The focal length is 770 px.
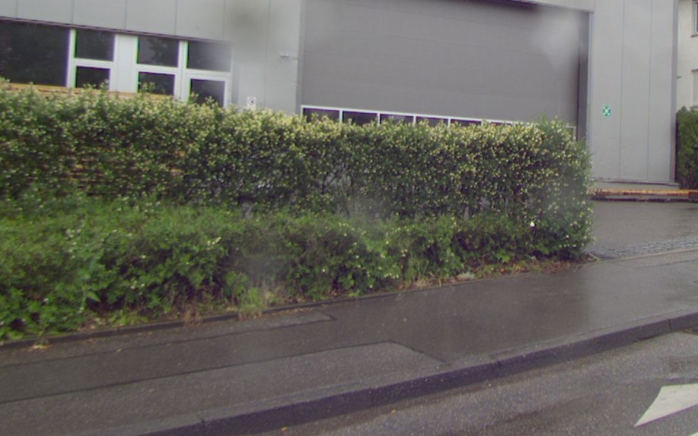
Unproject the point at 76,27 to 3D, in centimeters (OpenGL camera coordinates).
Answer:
(-551, 376, -1611)

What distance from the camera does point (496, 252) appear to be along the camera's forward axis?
27.8ft

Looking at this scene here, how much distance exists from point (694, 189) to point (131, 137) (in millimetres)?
16488

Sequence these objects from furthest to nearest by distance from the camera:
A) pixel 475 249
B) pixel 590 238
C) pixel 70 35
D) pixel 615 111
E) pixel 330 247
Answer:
pixel 615 111 > pixel 70 35 > pixel 590 238 > pixel 475 249 > pixel 330 247

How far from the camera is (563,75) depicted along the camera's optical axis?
20.3m

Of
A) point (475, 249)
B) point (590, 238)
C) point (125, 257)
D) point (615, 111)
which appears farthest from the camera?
point (615, 111)

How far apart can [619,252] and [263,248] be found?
16.1 feet

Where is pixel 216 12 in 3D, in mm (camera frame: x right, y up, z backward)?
(-2876, 4310, -16859)

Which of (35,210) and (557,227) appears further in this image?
(557,227)

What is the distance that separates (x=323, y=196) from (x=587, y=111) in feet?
46.4

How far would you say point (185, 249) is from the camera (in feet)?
21.3

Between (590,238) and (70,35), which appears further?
(70,35)

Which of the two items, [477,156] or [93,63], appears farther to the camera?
[93,63]

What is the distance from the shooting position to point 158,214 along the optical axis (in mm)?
7153

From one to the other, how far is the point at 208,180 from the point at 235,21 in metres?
10.1

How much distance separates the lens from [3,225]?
642cm

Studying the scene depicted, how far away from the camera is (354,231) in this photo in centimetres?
707

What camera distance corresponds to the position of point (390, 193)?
829cm

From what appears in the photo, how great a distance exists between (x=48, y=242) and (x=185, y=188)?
1957 mm

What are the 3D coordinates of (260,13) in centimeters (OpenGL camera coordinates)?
(-197, 441, -1718)

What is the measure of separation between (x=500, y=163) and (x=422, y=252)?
149 cm

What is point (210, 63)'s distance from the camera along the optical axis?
1700 cm

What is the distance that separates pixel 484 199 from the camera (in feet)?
29.4
